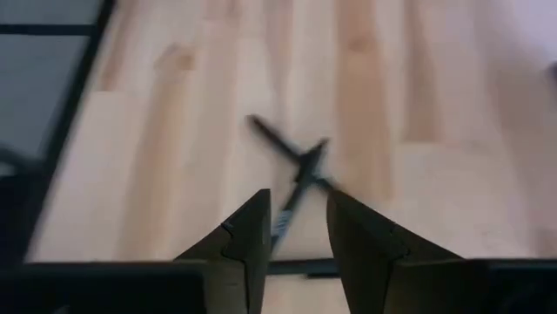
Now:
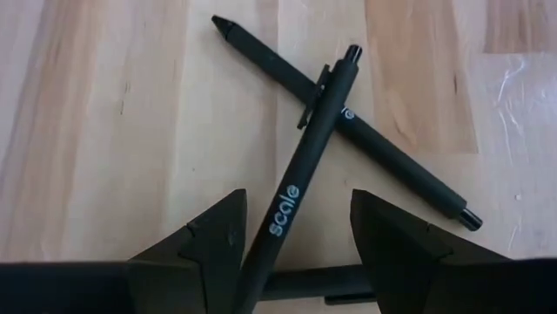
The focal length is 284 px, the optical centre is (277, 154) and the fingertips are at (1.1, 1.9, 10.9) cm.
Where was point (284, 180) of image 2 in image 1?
[285, 207]
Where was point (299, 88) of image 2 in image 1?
[296, 158]
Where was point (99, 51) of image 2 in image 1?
[182, 131]
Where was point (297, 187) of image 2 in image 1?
[291, 210]
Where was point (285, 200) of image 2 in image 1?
[283, 217]
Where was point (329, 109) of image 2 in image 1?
[311, 172]
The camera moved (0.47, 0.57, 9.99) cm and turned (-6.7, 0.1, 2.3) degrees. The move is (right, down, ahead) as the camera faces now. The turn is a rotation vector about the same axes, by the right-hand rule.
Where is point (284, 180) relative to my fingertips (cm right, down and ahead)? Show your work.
Match in image 1: (285, 207)
Lens distortion: small
Corrected for the turn = (285, 207) rotated by (6.7, -0.1, -2.3) degrees = (286, 173)
Disparity in y = 173 - 180 = -7 px, too small to triangulate
Depth by eye ≈ 10.2 cm
Right of the camera = (x - centre x) * depth / focal length = (284 - 277) * 10.2 / 284 = 0.3 cm
Down from the camera = (y - centre y) * depth / focal length = (180 - 154) * 10.2 / 284 = 0.9 cm
Offset = (right, down, depth) - fingertips = (0.3, 0.9, 10.2) - (1.1, 1.9, 10.9) = (-0.8, -1.0, -0.7) cm
Would the fingertips close on that exact spot? maybe
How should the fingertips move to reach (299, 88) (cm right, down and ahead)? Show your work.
Match in image 1: (296, 158)
Lens distortion: small
Corrected for the turn = (296, 158) rotated by (6.7, -0.1, -2.3) degrees = (295, 124)
Disparity in y = 124 - 88 = 36 px
Pixels from centre = 124 - 154 = -30 px
Depth = (focal length * move down - pixels from centre * move ahead) / disparity = (284 * 0.57 - (-30) * 9.99) / 36 = (161.88 - (-299.7)) / 36 = 461.58 / 36 = 12.8 cm
Right of the camera = (x - centre x) * depth / focal length = (299 - 277) * 12.8 / 284 = 1.0 cm
Down from the camera = (y - centre y) * depth / focal length = (88 - 154) * 12.8 / 284 = -3.0 cm
Offset = (right, down, depth) - fingertips = (1.0, -3.0, 12.8) - (1.1, 1.9, 10.9) = (-0.1, -4.9, 1.9) cm
Would the fingertips close on that exact spot? no
